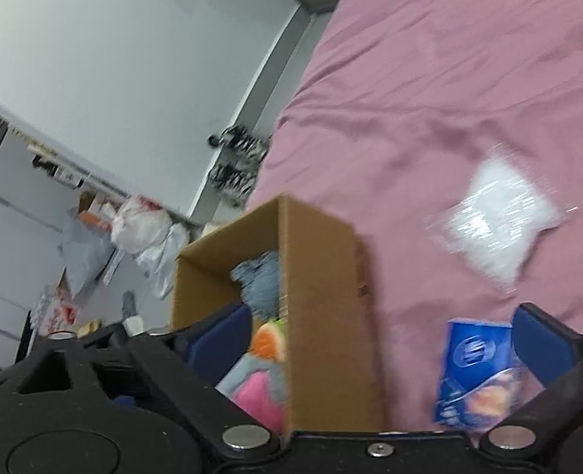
How long would a straight line from the surface at [380, 233] to the tissue pack at [473, 363] be?
[a] 14.6 centimetres
[b] 6.7 centimetres
[a] 14.6 centimetres
Is the surface at [403, 351] farther from the camera than the tissue pack at [473, 363], or is it the other way around?
[a] the surface at [403, 351]
[b] the tissue pack at [473, 363]
[a] the surface at [403, 351]
In this picture, how far from the camera is the surface at [580, 165]?
[a] 93.8 centimetres
[b] 25.0 centimetres
[c] 48.4 centimetres
[d] 181.7 centimetres
[b] 25.0 centimetres
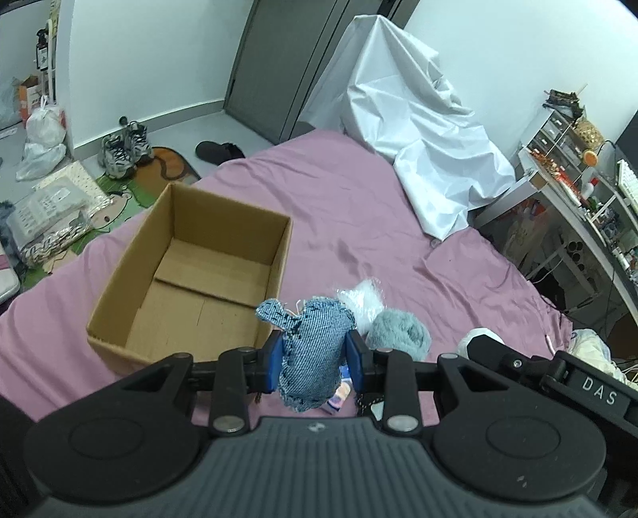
How long would a straight line from the white sheet at [419, 140] to the surface at [449, 223] be?
[a] 11.3 centimetres
[b] 28.5 centimetres
[c] 17.9 centimetres
[b] 28.5 centimetres
Is the white sheet at [419, 140] farther from the camera than the surface at [262, 174], or is it the other way around?
[a] the white sheet at [419, 140]
[b] the surface at [262, 174]
[a] the white sheet at [419, 140]
In this picture, how far from the camera is the open cardboard box at [227, 203]?
[a] 31.1 centimetres
[b] 10.8 centimetres
[c] 52.7 centimetres
[d] 18.3 centimetres
[a] 31.1 centimetres
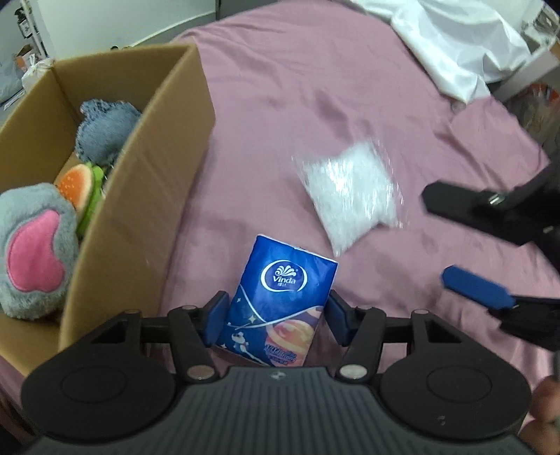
How long would a straight line from the blue-grey fuzzy plush at [104, 129] to the open brown cardboard box at [139, 209] be?
[a] 11.2 centimetres
[b] 7.5 centimetres
[a] 11.2 centimetres
Is the open brown cardboard box at [139, 209] farther from the camera than the pink satin bedsheet at [280, 104], or is it the other way around?
[a] the open brown cardboard box
[b] the pink satin bedsheet
[b] the pink satin bedsheet
In this picture, how far from the camera is the blue plastic-wrapped tissue pack at [285, 298]?
[a] 59.1 centimetres
[b] 27.5 centimetres
[c] 12.8 centimetres
[c] 12.8 centimetres
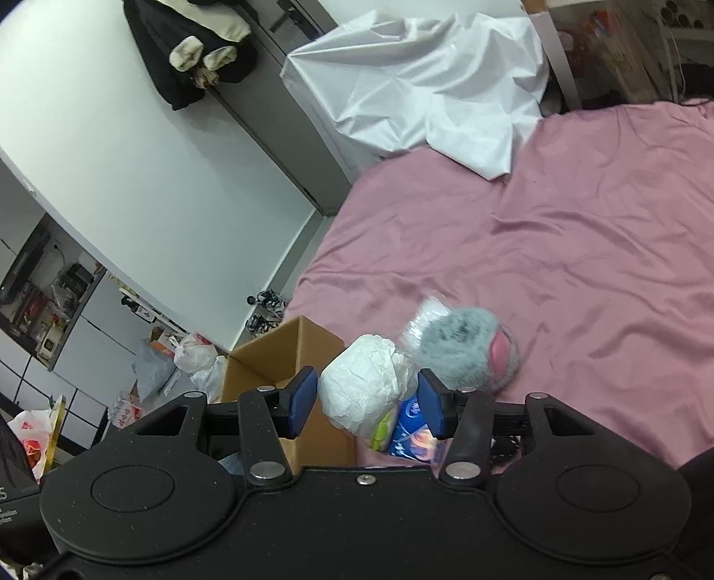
How long would a straight line from the pink bedsheet at [580, 246] to the crumpled white paper wad at [362, 388] be?
[a] 31.0 centimetres
[b] 44.7 centimetres
[a] 31.0 centimetres
Is the surface at [465, 243] farther from the camera than the crumpled white paper wad at [362, 388], or is it the other way around?
[a] the crumpled white paper wad at [362, 388]
[b] the surface at [465, 243]
[b] the surface at [465, 243]
In this picture, how far from the camera is the blue tissue pack at [413, 428]?
[a] 14.9 centimetres
[b] 29.4 centimetres
[c] 20.9 centimetres
[b] 29.4 centimetres
